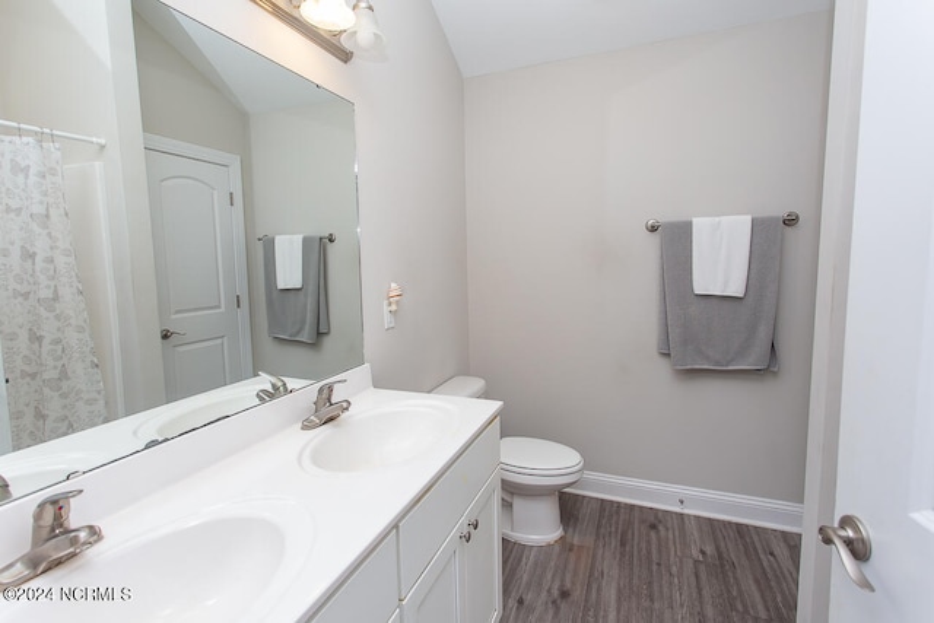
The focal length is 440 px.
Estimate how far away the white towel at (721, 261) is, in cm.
205.1
